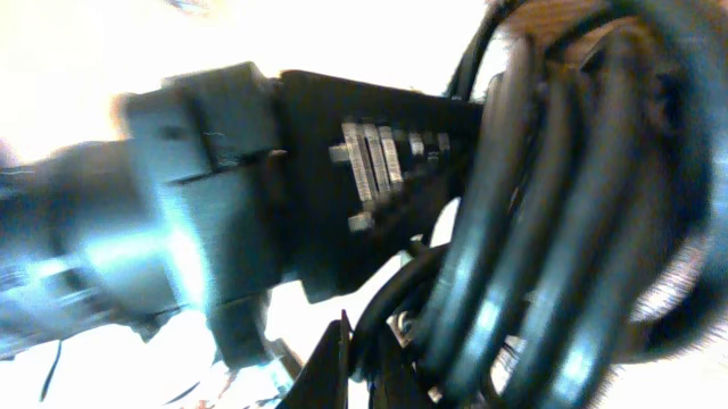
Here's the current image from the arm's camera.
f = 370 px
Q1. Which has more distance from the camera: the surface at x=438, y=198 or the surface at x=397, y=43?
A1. the surface at x=397, y=43

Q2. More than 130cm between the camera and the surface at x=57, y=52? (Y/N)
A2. N

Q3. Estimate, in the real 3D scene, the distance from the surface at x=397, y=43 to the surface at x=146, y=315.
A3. 14.8cm

